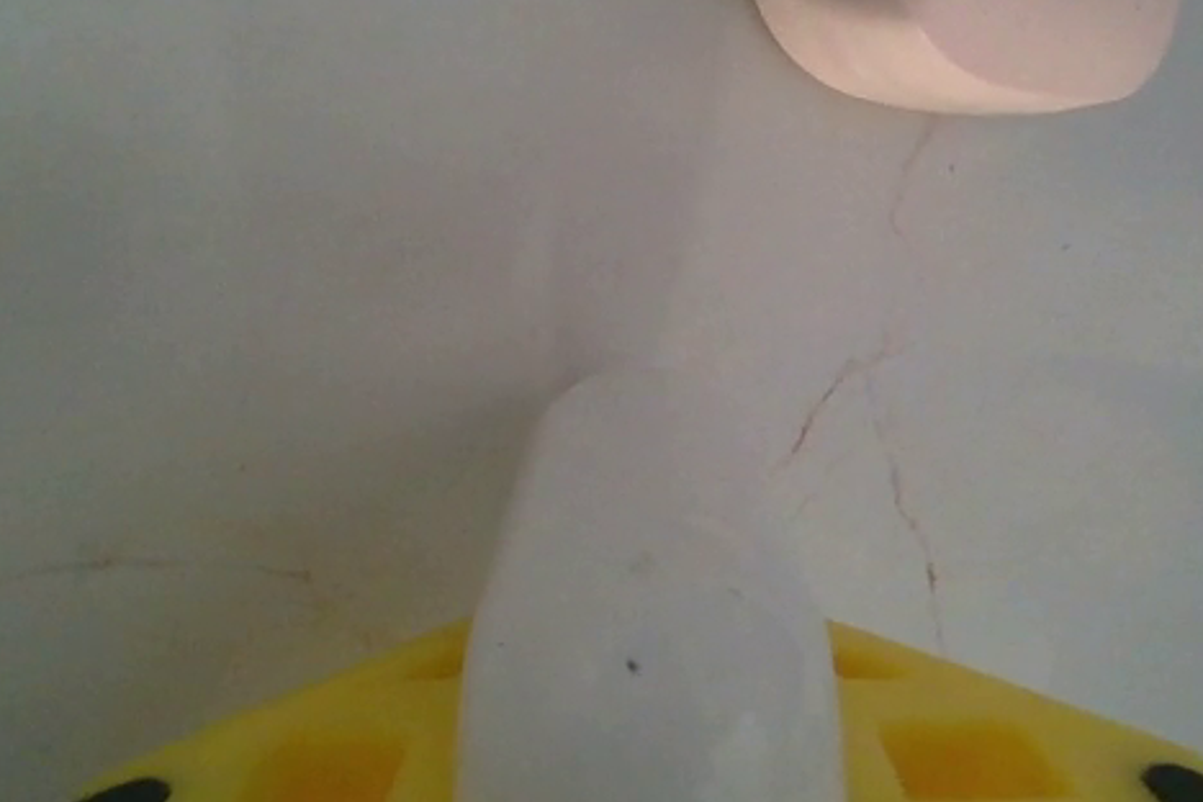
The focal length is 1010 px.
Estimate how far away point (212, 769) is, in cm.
6.4
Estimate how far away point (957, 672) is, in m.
0.075
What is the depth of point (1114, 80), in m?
0.122
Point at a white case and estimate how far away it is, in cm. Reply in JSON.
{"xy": [654, 679], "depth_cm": 5.5}
